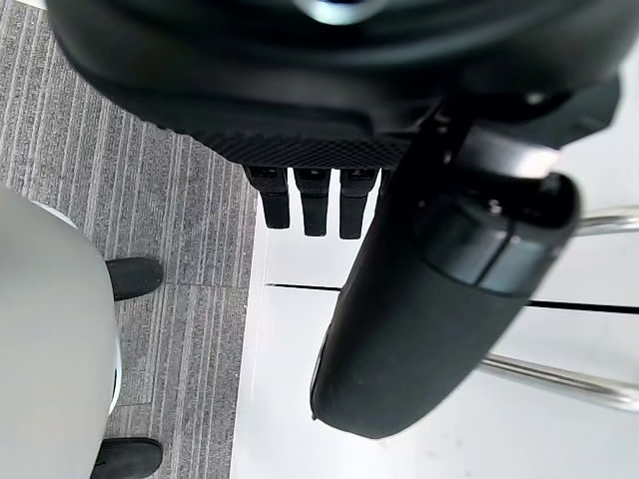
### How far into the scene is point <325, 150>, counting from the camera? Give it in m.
0.075 m.

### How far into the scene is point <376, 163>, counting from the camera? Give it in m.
0.080 m.

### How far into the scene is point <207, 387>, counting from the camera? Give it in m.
0.565 m.

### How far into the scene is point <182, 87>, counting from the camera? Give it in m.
0.045 m.

